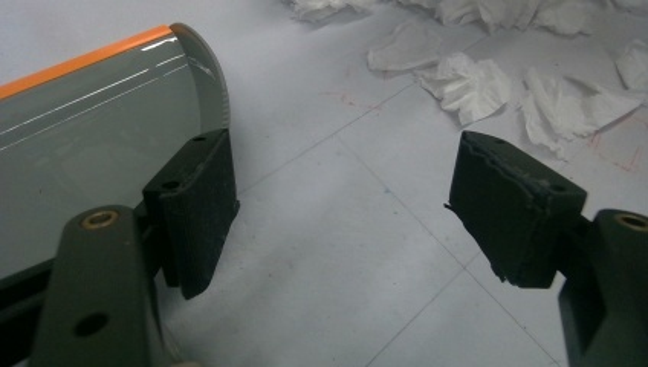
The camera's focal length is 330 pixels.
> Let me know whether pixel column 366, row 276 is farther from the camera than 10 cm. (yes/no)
yes
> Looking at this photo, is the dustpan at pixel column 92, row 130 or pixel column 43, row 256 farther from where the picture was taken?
the dustpan at pixel column 92, row 130
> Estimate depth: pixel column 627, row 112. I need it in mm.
197 mm
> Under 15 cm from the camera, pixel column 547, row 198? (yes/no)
yes
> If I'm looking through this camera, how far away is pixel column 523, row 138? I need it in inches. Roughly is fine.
7 in
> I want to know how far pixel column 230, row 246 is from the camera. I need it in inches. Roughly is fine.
6 in
